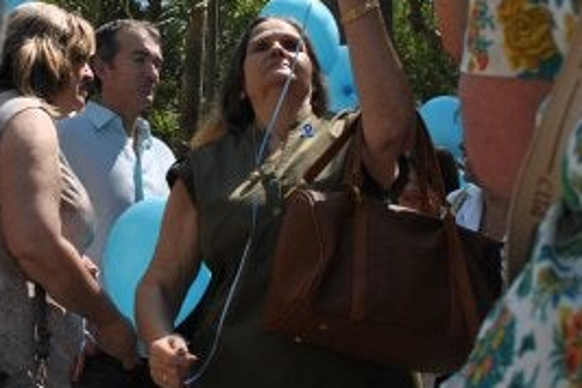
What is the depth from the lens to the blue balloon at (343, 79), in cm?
746.5
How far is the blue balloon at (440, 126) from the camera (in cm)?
789.8
